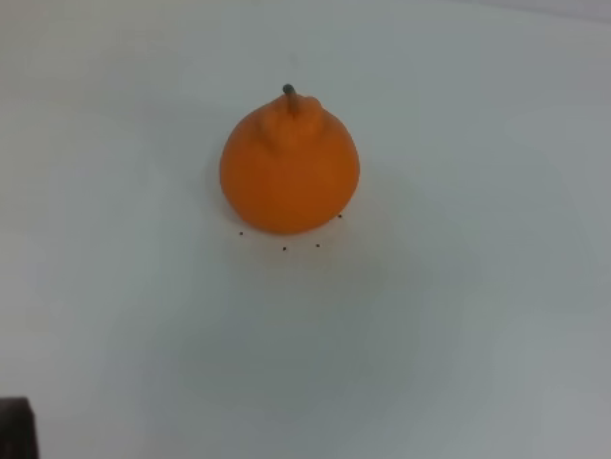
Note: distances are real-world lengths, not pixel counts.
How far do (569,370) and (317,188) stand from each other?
0.553 feet

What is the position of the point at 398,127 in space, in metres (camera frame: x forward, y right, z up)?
(0.562, 0.064, 0.070)

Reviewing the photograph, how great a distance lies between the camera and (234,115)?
0.56 meters

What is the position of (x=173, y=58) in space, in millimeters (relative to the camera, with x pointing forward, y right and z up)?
(592, -94, 122)

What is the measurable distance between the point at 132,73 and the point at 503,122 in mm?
260

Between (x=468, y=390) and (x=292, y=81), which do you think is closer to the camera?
(x=468, y=390)

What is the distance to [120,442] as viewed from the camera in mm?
388

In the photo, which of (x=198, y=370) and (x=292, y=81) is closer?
(x=198, y=370)

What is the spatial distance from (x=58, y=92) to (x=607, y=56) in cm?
40.5

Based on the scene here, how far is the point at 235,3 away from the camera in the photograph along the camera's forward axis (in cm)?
64.5

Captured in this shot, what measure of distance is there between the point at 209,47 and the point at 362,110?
0.12 metres

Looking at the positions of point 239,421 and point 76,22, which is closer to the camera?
point 239,421

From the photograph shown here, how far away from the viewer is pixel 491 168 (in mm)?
540

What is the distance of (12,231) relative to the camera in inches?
18.63

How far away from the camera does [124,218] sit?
48.8cm

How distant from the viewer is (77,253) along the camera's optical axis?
1.531 ft

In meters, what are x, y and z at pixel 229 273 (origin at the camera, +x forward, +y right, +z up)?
(0.466, -0.043, -0.025)

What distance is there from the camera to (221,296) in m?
0.46

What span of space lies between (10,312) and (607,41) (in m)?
0.48

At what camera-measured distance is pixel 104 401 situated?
402 mm

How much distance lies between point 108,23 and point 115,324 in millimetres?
275
